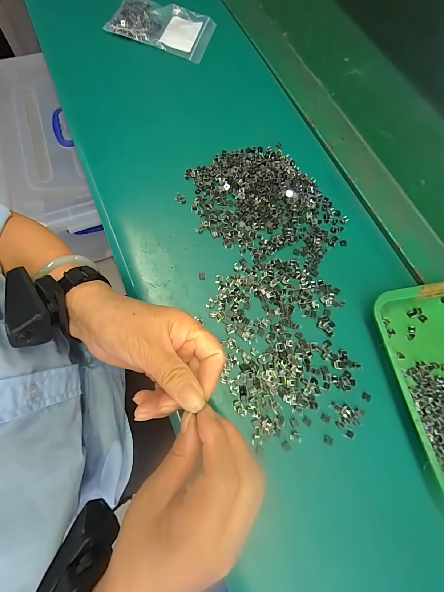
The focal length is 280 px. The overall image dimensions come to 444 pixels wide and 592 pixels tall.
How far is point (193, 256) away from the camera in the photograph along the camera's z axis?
0.304 metres

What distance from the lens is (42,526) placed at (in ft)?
0.705

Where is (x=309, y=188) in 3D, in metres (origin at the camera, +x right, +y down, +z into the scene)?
(0.104, -0.135, 0.333)

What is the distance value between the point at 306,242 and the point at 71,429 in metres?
0.303

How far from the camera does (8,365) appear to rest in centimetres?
19.9

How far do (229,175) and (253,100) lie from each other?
0.282 meters

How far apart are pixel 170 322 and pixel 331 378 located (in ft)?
0.571

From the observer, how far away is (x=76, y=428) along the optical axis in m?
0.268

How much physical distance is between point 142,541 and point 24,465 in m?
0.100

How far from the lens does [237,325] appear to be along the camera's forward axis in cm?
29.3

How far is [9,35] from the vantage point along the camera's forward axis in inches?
55.01

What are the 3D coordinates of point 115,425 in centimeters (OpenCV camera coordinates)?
(-14.5, 16.4, 38.2)

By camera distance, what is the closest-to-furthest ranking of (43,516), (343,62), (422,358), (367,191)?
(43,516) < (422,358) < (367,191) < (343,62)

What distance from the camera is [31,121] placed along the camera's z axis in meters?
0.707

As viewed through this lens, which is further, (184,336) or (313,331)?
(313,331)

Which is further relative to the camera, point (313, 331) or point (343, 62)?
point (343, 62)

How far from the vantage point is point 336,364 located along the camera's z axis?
0.302 m

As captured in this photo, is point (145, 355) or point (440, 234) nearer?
point (145, 355)

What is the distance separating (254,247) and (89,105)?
57.5cm

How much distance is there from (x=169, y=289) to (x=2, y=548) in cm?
21.3

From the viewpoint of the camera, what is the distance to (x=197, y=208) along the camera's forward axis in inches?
12.27

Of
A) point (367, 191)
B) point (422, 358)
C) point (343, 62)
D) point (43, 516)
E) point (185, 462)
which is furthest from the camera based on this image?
point (343, 62)

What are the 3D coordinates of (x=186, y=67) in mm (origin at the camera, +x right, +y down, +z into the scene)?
(-58, -366, 387)
